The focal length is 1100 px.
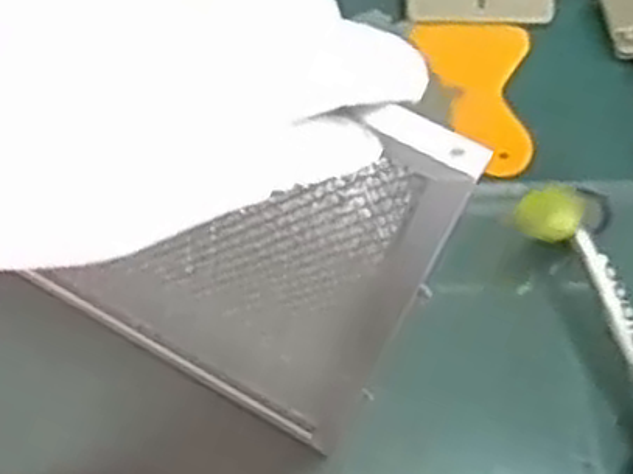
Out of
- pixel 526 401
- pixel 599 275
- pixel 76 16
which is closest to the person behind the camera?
pixel 76 16

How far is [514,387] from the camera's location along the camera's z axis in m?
0.62

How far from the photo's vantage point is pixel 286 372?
18.83 inches

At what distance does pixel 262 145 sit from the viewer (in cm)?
28.8

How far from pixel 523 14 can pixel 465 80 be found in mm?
53

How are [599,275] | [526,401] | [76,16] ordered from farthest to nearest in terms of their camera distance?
[526,401] > [599,275] > [76,16]

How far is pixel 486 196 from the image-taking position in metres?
0.63

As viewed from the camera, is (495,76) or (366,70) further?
(495,76)

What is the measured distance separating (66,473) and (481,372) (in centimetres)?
24.4

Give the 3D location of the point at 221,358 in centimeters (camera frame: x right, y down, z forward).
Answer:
(-4.3, 5.5, 50.2)

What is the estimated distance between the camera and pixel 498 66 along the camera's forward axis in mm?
643

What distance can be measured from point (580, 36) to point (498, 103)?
0.08 m

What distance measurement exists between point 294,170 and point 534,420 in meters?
0.36

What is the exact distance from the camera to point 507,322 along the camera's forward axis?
0.63m

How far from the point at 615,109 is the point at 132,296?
307 millimetres

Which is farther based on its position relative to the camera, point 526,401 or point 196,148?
point 526,401

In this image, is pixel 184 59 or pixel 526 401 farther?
pixel 526 401

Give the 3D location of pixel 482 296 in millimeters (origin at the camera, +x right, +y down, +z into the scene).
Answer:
(95, 34, 644)

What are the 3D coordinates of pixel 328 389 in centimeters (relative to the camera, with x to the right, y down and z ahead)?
(0.5, 6.3, 45.7)

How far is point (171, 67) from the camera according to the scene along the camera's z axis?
0.29m

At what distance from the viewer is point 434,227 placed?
31.5cm

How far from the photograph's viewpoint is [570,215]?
557mm

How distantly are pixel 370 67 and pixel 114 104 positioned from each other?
6.8 cm
